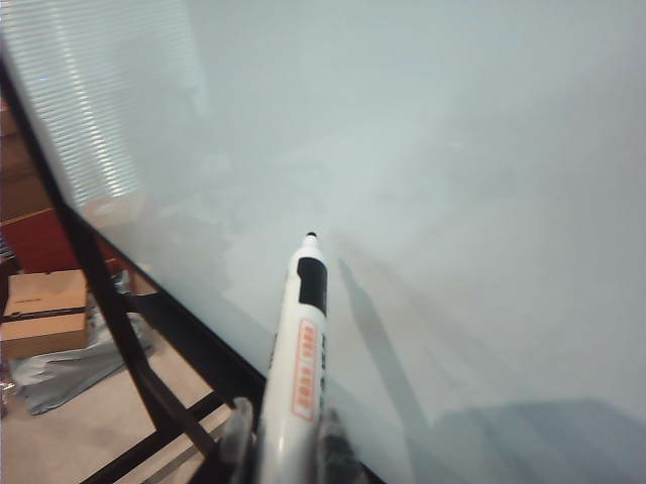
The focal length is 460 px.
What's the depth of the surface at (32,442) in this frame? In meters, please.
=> 1.673 meters
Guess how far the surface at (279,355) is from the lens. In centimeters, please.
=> 11.7 centimeters
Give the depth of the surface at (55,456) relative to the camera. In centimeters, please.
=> 160.7 centimeters
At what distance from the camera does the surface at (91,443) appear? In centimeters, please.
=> 164.8 centimeters
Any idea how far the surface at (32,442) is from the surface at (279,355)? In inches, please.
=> 79.3 inches
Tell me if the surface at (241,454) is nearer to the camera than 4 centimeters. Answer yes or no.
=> no
